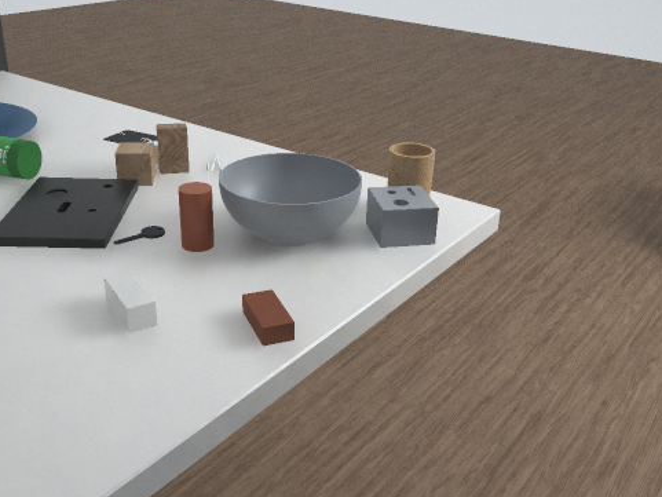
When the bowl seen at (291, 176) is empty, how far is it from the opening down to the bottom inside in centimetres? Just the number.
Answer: 6.3
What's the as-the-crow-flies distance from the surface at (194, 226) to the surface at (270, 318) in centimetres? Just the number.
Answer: 18.2
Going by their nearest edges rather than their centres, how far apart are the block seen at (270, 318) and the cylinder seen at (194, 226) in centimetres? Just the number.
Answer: 13.1
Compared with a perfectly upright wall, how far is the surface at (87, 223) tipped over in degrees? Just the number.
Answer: 90
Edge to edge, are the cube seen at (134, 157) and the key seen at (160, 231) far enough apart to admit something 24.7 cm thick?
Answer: No
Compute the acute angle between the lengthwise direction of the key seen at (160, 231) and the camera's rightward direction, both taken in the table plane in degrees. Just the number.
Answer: 31
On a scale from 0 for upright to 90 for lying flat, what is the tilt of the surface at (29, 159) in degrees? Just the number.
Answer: 0
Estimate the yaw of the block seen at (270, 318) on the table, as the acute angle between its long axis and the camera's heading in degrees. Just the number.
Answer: 23
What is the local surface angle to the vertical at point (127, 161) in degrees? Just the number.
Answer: 0
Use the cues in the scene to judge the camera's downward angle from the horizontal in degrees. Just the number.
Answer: 26
